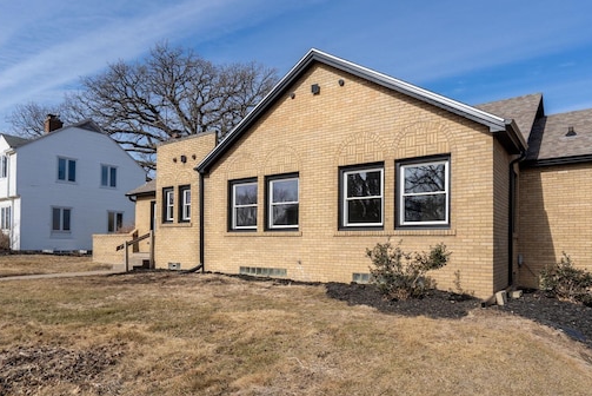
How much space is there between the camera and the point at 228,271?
13.6 m

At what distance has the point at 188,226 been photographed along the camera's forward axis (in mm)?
15222

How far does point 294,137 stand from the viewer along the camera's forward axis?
12239 mm

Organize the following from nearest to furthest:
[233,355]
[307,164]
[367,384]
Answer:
[367,384] < [233,355] < [307,164]

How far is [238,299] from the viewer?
29.9 ft

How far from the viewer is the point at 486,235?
8822 millimetres

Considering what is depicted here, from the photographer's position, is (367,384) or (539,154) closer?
(367,384)

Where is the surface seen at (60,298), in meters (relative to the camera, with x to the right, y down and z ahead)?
(-5.10, 2.18, 9.31)

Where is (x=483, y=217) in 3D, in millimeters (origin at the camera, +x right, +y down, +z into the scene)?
(3910, 407, 8883)

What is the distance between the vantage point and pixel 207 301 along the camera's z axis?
9007mm

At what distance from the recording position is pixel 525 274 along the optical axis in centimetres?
1109

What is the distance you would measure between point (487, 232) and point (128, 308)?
7.35m

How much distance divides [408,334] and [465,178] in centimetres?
436

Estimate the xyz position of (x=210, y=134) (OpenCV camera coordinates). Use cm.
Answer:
(-297, -217, 1498)

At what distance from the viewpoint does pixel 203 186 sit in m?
14.5

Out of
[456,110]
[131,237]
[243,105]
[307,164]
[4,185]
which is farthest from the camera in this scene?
[243,105]

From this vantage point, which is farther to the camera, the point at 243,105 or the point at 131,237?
the point at 243,105

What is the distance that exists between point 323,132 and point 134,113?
31.4m

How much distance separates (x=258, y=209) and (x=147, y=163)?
1135 inches

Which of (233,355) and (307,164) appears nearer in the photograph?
(233,355)

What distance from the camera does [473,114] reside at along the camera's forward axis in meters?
9.04

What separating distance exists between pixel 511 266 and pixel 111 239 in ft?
54.9

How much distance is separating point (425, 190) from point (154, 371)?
7242mm
